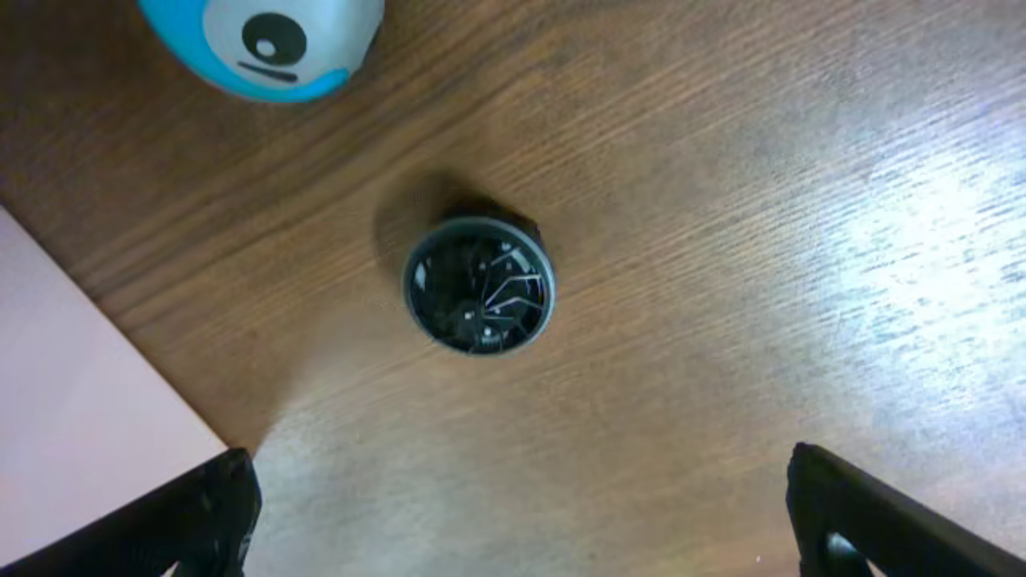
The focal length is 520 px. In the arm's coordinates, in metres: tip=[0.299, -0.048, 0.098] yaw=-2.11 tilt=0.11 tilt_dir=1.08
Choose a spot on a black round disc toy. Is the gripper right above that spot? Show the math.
Black round disc toy: at (478, 279)
Spot straight below the gripper: (538, 284)
Gap right in the image: about -0.019 m
Gap up in the image: about 0.001 m
Image right, in the arm's axes = (cos(yaw), sin(yaw)) = (cos(-2.11), sin(-2.11)) = (-0.513, -0.858)
Image up, in the arm's axes = (-sin(yaw), cos(yaw)) = (0.858, -0.513)
Move = gap right * image right + gap up * image up = -0.019 * (-0.513, -0.858) + 0.001 * (0.858, -0.513) = (0.011, 0.016) m
New position = tip + move = (0.299, -0.048) + (0.011, 0.016) = (0.310, -0.032) m
Length of the move = sqrt(0.011^2 + 0.016^2) = 0.019 m
Lined up (within 0.02 m)? 0.019 < 0.02, so yes
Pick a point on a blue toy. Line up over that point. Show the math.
Blue toy: at (273, 48)
Spot straight below the gripper: (538, 284)
Gap right in the image: about -0.062 m
Gap up in the image: about 0.071 m
Image right, in the arm's axes = (cos(yaw), sin(yaw)) = (cos(-2.11), sin(-2.11)) = (-0.513, -0.858)
Image up, in the arm's axes = (-sin(yaw), cos(yaw)) = (0.858, -0.513)
Move = gap right * image right + gap up * image up = -0.062 * (-0.513, -0.858) + 0.071 * (0.858, -0.513) = (0.093, 0.017) m
New position = tip + move = (0.299, -0.048) + (0.093, 0.017) = (0.392, -0.031) m
Length of the move = sqrt(0.093^2 + 0.017^2) = 0.095 m
Lined up to begin with (within 0.02 m)? 0.095 >= 0.02, so no
